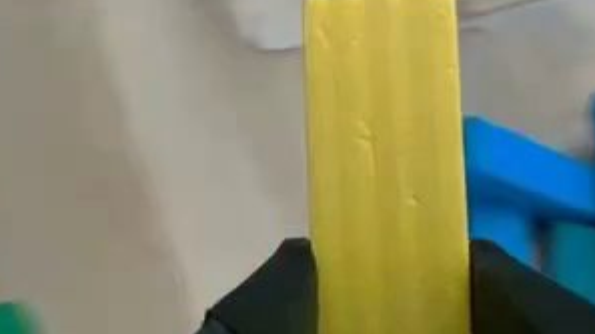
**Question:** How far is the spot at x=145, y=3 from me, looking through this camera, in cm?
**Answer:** The depth is 34 cm.

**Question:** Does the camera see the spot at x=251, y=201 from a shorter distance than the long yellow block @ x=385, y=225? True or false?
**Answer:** false

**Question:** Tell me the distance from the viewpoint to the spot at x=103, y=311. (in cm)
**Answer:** 26 cm.

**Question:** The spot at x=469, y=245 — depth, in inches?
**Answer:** 4 in from the camera.

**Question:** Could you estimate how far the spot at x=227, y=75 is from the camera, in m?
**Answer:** Depth: 0.32 m.

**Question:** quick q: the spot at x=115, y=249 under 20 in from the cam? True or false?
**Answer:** true

